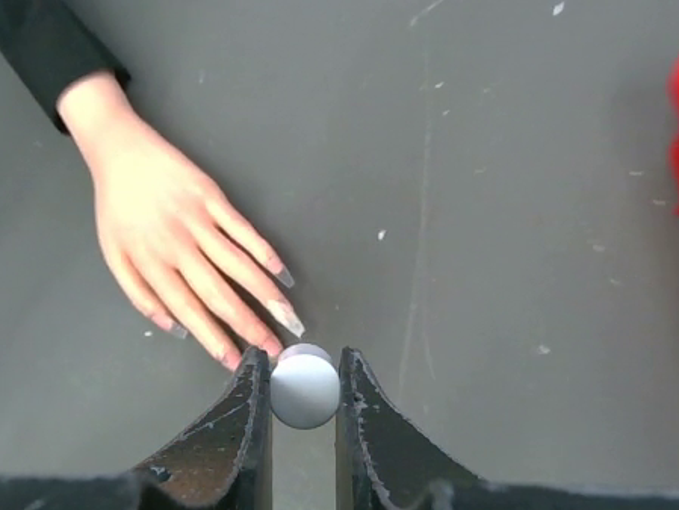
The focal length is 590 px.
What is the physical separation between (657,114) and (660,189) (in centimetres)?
4.9

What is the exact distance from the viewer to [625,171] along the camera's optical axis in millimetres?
347

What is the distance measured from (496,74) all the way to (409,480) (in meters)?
0.355

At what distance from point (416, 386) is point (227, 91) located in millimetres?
244

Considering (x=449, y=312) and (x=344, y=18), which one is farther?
(x=344, y=18)

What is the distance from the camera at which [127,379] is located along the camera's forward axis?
0.368 m

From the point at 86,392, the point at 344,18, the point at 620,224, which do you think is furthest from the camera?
the point at 344,18

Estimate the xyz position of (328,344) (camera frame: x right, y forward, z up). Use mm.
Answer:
(-6, 349, -53)

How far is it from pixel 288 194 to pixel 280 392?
0.904 feet

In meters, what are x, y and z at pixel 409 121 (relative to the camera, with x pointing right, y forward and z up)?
(0.045, 0.386, 0.085)

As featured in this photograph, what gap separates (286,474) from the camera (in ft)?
1.081

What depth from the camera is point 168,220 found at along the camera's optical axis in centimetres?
35.1

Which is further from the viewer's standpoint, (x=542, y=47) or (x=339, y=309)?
(x=542, y=47)

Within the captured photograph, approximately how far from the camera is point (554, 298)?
0.332 m

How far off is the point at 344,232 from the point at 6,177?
0.872 feet

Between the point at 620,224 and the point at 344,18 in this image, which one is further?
the point at 344,18

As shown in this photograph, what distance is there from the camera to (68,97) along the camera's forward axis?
0.390 metres

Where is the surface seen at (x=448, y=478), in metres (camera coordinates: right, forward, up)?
(0.014, 0.075, -0.029)

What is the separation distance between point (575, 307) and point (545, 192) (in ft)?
0.232

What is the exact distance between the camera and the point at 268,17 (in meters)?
0.439

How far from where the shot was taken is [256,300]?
36.4cm

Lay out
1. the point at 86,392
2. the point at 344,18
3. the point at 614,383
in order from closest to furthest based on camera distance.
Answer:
1. the point at 614,383
2. the point at 86,392
3. the point at 344,18

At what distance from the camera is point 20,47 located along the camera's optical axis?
40.1cm
